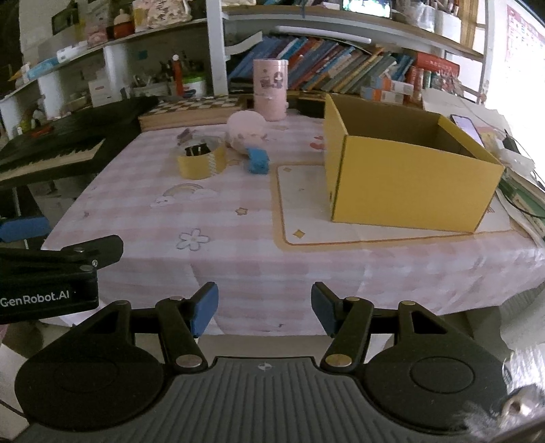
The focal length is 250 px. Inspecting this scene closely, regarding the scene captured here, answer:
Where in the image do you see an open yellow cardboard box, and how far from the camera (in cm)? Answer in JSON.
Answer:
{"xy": [409, 177], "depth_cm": 25.2}

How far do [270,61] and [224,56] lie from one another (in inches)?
7.69

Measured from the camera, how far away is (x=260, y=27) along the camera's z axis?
0.711 m

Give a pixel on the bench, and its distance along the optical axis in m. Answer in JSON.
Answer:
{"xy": [238, 259], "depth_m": 0.274}

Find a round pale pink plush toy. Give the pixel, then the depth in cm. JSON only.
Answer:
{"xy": [245, 131], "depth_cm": 41.5}

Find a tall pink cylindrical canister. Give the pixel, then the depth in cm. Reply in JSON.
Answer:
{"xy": [270, 90], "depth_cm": 55.7}

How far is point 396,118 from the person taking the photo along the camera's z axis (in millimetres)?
390

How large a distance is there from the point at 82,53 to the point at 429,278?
117.9 cm

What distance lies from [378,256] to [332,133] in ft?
0.558

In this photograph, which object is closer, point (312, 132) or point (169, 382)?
point (169, 382)

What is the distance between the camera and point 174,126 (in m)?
0.604

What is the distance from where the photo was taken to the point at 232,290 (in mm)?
304

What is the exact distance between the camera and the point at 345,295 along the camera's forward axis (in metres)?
0.301

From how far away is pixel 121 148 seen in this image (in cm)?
54.2

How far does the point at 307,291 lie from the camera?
0.981 feet

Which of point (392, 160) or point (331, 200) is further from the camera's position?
point (331, 200)

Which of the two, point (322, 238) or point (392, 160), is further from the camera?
point (322, 238)

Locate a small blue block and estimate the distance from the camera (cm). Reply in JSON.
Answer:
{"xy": [257, 162], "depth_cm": 39.1}

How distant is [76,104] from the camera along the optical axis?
0.778 meters

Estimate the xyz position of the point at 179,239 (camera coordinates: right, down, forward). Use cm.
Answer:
(-10.0, 1.5, 29.8)

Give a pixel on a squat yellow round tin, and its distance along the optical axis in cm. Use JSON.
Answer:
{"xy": [201, 164], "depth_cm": 38.5}

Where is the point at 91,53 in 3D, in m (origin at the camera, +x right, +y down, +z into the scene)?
(-0.663, -0.675, 0.651)

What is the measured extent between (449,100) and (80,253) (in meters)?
0.886
